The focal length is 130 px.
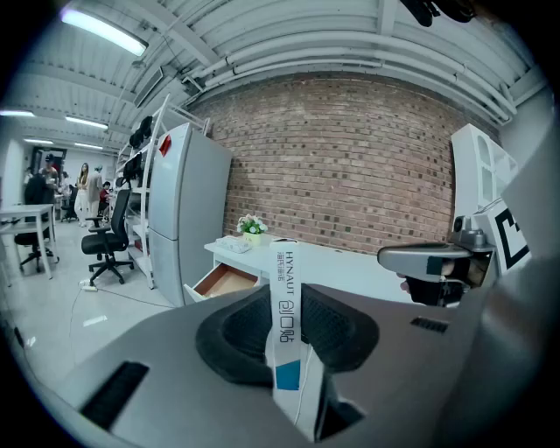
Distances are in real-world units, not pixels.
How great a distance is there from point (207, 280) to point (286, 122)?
1.409 m

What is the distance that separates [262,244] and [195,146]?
0.874 meters

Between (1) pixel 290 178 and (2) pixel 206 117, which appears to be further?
(2) pixel 206 117

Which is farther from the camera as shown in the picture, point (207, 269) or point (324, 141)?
point (207, 269)

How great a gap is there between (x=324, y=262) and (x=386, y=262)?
636mm

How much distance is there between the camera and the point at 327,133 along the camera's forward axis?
951 mm

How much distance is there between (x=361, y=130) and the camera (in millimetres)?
860

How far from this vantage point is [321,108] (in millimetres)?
940

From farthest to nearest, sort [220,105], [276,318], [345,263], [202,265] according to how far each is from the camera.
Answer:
[220,105] → [202,265] → [345,263] → [276,318]

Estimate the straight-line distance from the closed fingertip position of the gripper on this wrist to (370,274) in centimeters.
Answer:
74.9

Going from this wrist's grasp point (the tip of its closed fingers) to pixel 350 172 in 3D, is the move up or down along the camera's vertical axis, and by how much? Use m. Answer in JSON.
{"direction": "up", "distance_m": 0.444}

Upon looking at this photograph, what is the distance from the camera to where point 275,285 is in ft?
0.317

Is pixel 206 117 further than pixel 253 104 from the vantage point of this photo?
Yes

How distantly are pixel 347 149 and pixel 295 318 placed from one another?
1185 mm

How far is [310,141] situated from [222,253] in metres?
1.078

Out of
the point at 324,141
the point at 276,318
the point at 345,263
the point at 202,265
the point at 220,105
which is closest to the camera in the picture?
the point at 276,318

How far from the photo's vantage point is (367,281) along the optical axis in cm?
55.5

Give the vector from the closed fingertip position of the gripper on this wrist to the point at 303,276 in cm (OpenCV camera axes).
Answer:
(9.0, 18.5, 43.7)

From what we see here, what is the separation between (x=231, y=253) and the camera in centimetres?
65.0

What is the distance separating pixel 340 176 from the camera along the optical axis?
37.65 inches

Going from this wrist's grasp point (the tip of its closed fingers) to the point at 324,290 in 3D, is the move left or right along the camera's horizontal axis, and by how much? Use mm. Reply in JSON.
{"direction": "right", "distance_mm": 22}

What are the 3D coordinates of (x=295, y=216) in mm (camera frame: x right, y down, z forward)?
(123, -50, 1102)

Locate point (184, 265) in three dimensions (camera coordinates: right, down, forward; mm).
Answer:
(-779, 348, 898)

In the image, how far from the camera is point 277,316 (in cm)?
9.4

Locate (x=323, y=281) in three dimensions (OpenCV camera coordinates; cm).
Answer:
(18.4, 25.6, 52.9)

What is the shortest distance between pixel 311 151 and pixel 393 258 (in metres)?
1.101

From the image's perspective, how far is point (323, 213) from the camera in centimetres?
102.5
